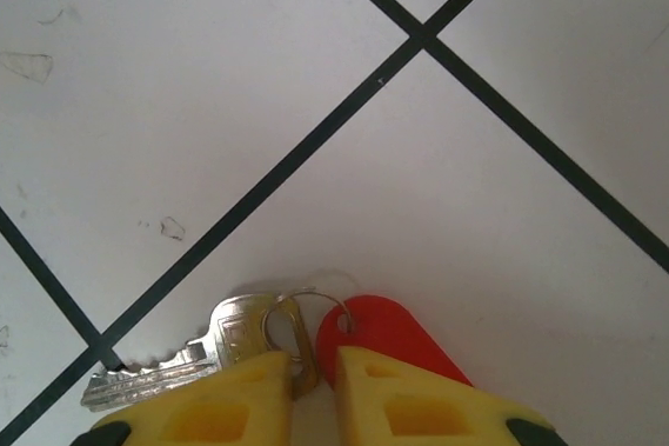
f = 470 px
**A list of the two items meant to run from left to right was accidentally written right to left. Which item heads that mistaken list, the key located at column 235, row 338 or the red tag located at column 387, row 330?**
the red tag

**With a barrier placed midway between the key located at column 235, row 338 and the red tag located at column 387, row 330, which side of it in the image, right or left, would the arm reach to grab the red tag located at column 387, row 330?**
right

